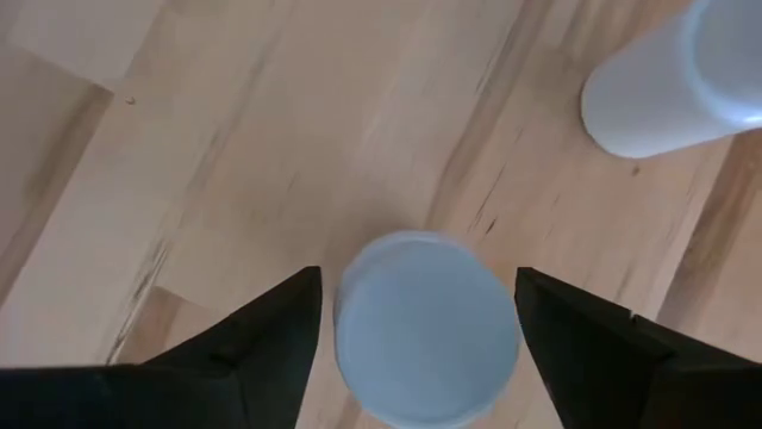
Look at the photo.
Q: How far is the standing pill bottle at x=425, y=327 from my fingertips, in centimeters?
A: 2.0 cm.
